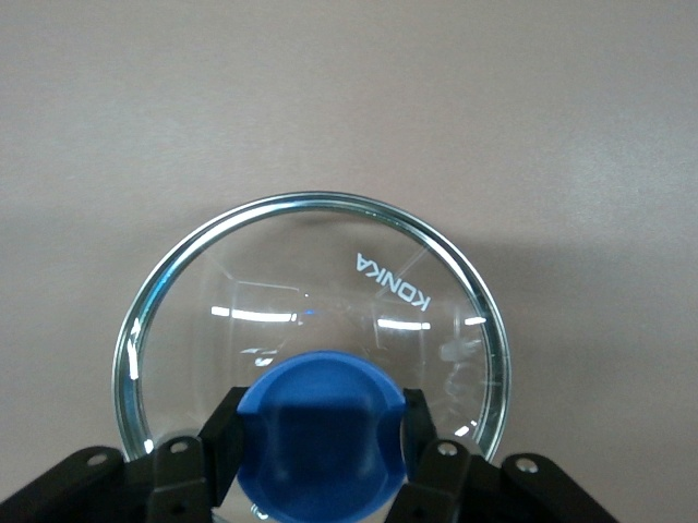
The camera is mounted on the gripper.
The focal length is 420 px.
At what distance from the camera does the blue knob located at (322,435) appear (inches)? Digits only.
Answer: 5.4
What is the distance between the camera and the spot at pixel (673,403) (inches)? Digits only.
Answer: 10.0
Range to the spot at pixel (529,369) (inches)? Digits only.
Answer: 9.8
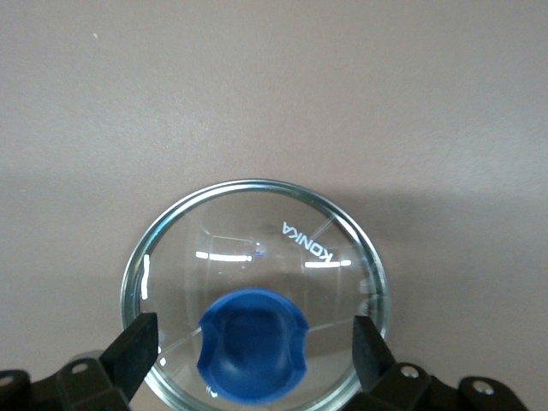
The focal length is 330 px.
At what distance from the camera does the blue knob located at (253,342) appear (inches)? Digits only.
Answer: 6.6
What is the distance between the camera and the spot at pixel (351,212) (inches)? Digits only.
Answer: 8.5
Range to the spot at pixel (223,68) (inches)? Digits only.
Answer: 8.1
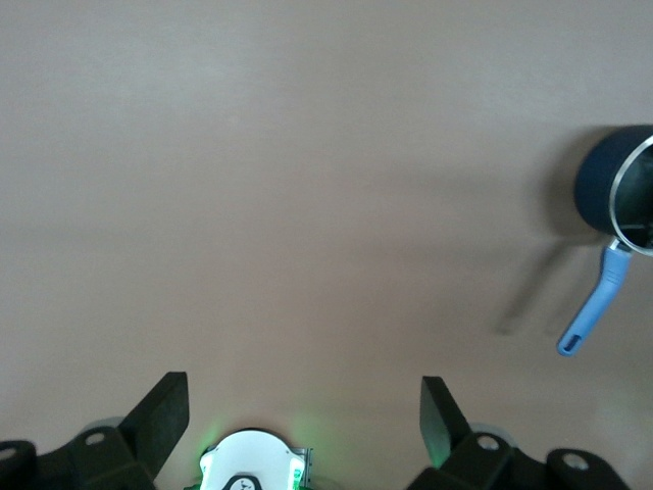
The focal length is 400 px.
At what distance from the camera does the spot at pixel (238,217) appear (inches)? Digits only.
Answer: 23.0
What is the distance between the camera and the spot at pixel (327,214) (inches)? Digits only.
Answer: 23.0
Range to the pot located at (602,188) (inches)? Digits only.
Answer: 20.1
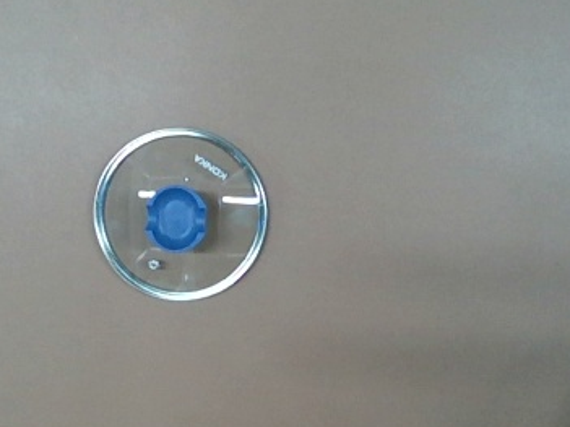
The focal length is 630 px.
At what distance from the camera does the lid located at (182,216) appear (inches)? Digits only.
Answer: 22.6
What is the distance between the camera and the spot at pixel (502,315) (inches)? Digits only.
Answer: 25.8
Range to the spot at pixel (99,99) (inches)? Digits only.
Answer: 24.2
